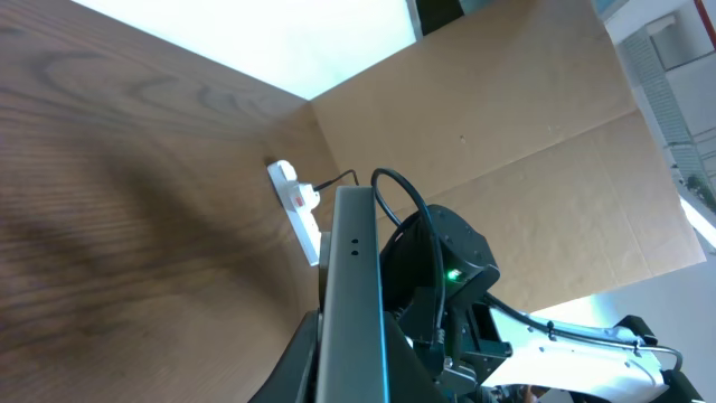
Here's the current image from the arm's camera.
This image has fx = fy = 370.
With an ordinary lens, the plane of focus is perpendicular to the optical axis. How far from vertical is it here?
15 deg.
